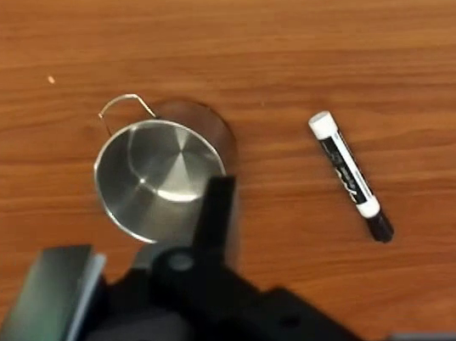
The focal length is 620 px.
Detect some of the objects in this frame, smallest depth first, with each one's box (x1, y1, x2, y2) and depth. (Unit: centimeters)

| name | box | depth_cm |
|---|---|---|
| black and white marker | [309, 111, 394, 243] | 49.4 |
| stainless steel mug | [94, 94, 237, 243] | 51.6 |

